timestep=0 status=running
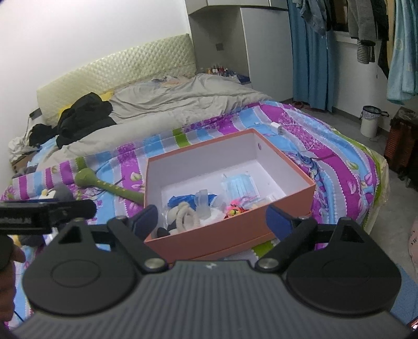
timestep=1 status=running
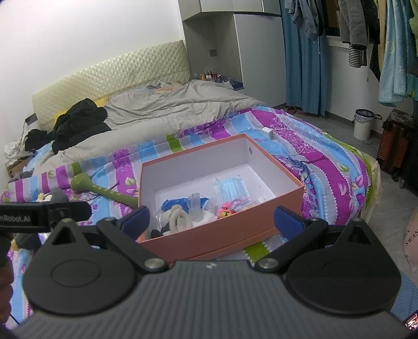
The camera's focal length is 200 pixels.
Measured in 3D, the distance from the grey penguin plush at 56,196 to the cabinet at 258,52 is 2.21 meters.
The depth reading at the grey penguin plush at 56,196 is 0.53 meters.
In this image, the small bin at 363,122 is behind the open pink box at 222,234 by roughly 1.12 meters.
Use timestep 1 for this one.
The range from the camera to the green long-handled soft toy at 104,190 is 0.62 meters.
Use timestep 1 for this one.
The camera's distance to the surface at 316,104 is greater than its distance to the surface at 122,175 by 1.30 meters.
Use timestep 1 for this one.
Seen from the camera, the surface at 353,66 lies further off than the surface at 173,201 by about 0.63 meters.
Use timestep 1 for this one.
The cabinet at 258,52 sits 1.88 meters from the camera.
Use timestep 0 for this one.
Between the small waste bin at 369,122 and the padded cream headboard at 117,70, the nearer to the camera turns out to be the small waste bin.
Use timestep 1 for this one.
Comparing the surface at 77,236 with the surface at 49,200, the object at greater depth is the surface at 49,200.
